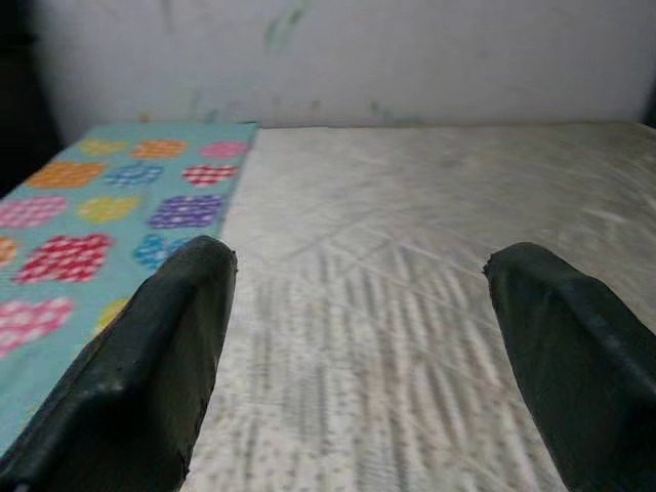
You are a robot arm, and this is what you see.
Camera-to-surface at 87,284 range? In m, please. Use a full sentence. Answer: Measured from the camera, the surface at 87,284 is 0.66 m away.
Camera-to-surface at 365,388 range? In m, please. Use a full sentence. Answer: Measured from the camera, the surface at 365,388 is 0.50 m away.
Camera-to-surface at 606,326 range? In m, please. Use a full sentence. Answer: Measured from the camera, the surface at 606,326 is 0.07 m away.
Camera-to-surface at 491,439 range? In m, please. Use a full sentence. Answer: Measured from the camera, the surface at 491,439 is 0.44 m away.
